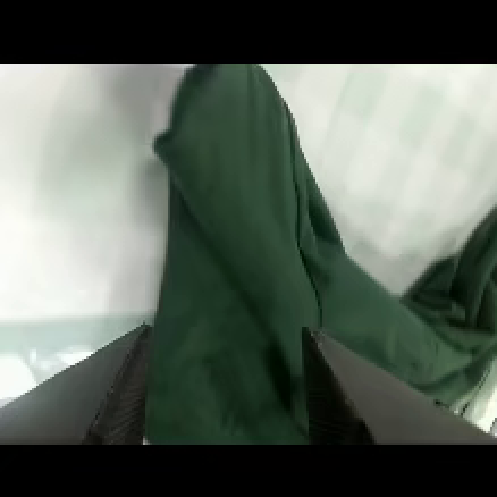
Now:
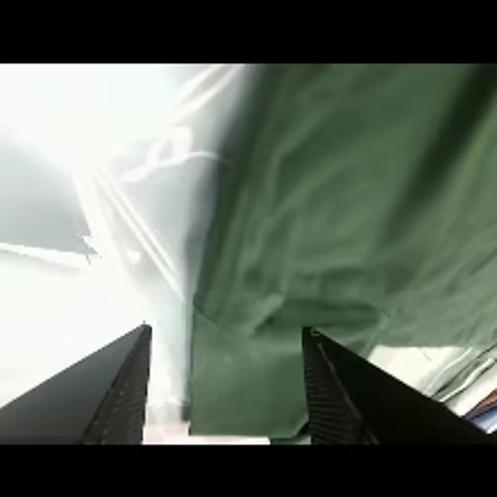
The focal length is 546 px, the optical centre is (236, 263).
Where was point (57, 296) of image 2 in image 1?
out of view
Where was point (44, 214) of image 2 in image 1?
out of view
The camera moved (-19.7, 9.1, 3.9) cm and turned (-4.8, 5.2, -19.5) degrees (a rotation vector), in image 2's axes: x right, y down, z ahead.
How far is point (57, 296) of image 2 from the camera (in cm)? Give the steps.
Same point in image 1: out of view, so can't triangulate
Estimated depth ≈ 17.9 cm
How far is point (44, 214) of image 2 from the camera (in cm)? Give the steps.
Same point in image 1: out of view, so can't triangulate
Estimated depth ≈ 15.2 cm
